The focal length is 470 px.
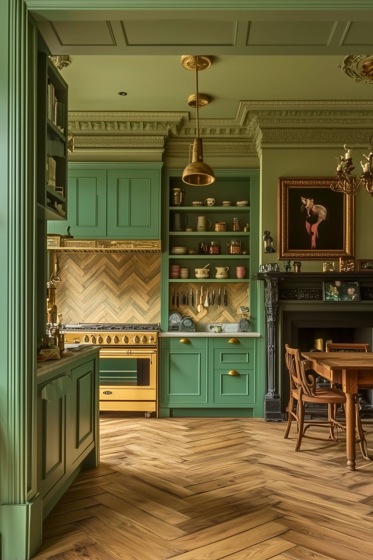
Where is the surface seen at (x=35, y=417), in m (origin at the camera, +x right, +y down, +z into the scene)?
(-0.76, 0.69, 2.42)

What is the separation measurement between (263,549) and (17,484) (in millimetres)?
1264

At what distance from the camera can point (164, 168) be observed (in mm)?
5823

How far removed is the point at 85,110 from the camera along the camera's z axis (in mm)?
5325

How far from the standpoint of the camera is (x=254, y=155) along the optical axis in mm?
5802

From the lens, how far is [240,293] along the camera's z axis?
5978 millimetres

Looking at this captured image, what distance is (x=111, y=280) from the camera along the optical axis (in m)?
6.01

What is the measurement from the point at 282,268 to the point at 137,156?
217cm

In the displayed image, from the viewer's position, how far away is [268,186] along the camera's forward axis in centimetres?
537

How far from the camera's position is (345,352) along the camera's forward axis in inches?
192

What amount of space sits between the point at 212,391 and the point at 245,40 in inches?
150

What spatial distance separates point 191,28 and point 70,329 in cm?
388

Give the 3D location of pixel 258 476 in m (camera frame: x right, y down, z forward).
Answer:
(0.52, 1.43, 3.44)

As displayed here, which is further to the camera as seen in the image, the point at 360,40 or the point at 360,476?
the point at 360,476

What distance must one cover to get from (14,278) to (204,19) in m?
1.61

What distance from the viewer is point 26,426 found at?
2.34 meters

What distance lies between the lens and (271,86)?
4617 millimetres

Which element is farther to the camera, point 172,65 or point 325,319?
point 325,319

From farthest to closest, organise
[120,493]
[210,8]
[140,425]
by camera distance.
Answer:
1. [140,425]
2. [120,493]
3. [210,8]

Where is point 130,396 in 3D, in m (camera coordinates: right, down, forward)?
(-0.63, 1.31, 5.36)

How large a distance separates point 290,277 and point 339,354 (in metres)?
1.14

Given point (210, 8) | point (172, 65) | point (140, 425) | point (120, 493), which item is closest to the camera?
point (210, 8)

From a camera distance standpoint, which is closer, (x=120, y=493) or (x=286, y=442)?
(x=120, y=493)
